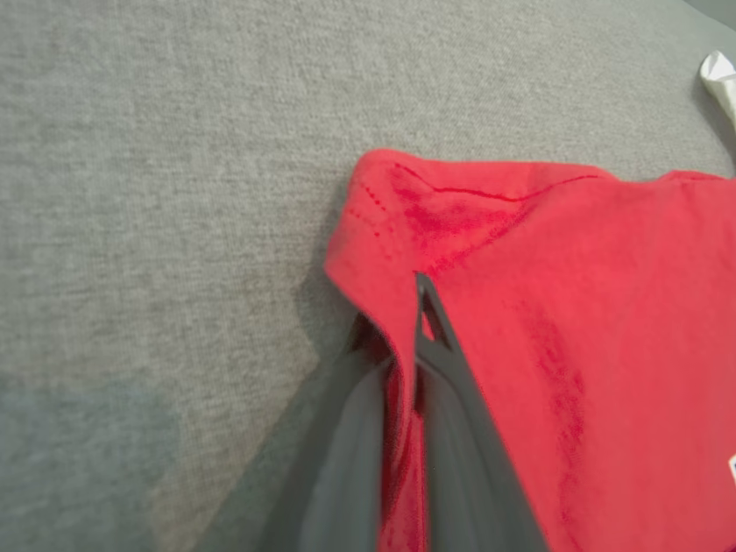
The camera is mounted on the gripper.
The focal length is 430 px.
the spot at pixel (x=223, y=383) camera distance (centimeters) = 8
depth of the spot at pixel (x=482, y=76) (centimeters) = 13
the spot at pixel (x=2, y=176) camera depth (centimeters) = 7
more remote of the spot at pixel (x=46, y=389) and the spot at pixel (x=489, y=362) = spot at pixel (x=489, y=362)
the spot at pixel (x=501, y=88)–the spot at pixel (x=2, y=176) distance (centimeters) = 13
range the spot at pixel (x=482, y=76) to the spot at pixel (x=296, y=88) (centimeters) = 7
